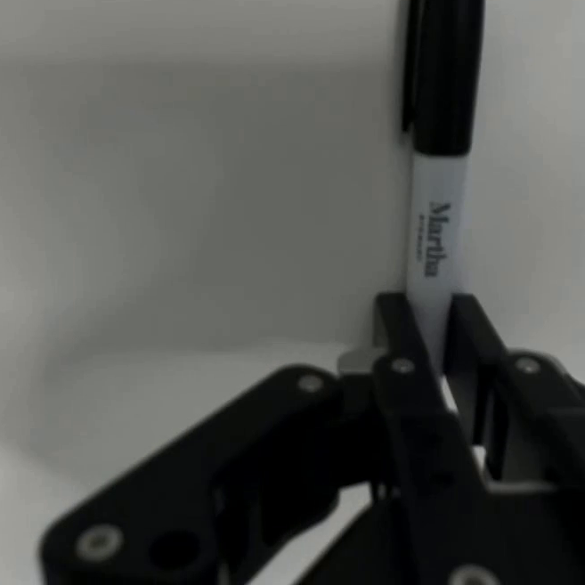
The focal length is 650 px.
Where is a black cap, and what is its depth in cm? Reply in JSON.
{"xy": [445, 7], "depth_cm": 13.7}
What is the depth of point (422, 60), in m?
0.143
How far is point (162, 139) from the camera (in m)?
0.151
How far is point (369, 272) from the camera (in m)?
0.168
